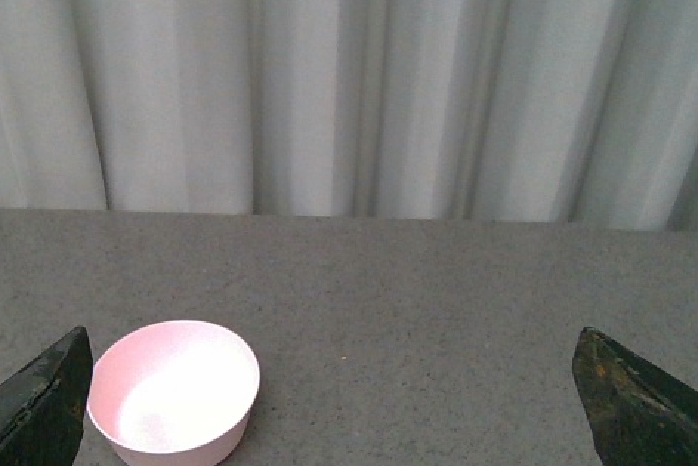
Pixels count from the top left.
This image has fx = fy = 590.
### Fingertips: closer than 80 centimetres to the bowl @ (172, 395)? (yes/no)
Yes

